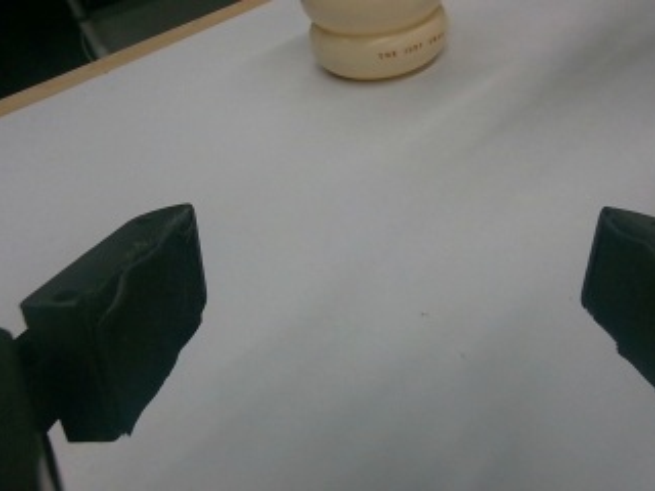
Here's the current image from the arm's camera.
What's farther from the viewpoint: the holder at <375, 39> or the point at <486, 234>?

the holder at <375, 39>

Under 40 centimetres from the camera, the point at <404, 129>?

yep

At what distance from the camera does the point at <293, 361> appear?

about 18.0 centimetres

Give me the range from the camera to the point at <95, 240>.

about 25.5 centimetres

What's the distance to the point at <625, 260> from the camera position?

about 7.8 centimetres

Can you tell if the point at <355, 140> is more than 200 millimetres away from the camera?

yep

